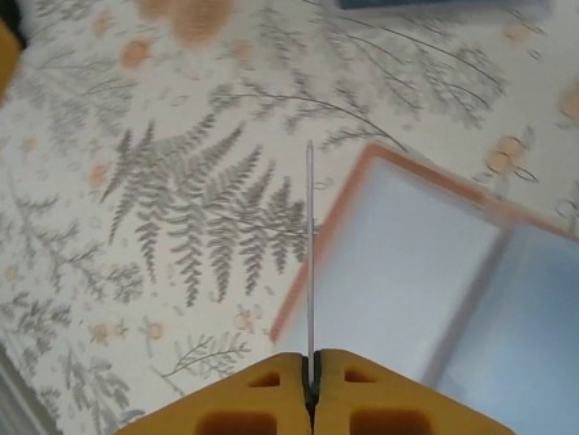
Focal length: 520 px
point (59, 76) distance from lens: 14.4 inches.
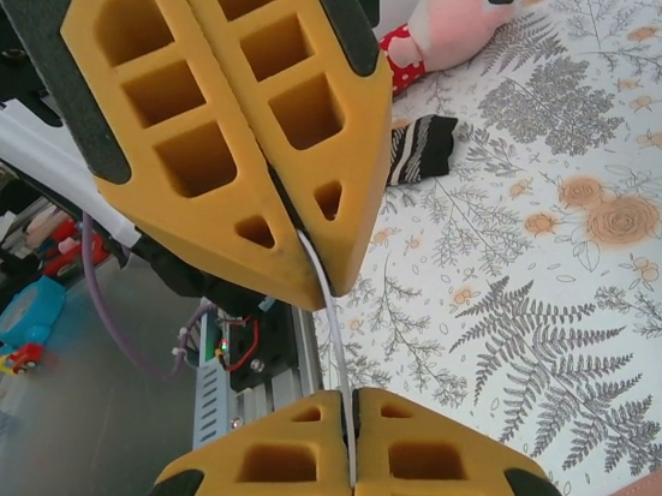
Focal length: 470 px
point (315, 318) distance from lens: 17.2 inches.
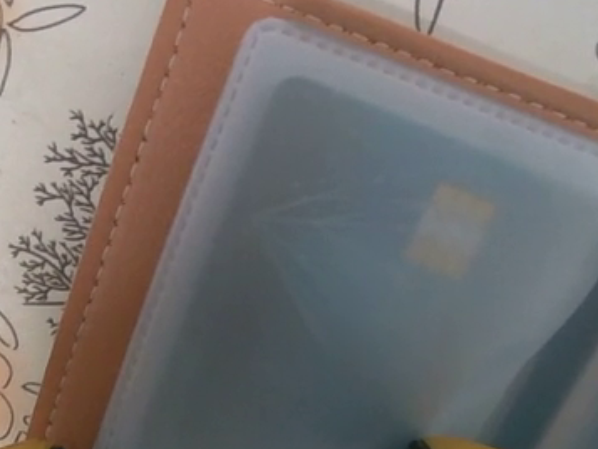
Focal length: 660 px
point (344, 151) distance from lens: 3.3 inches.
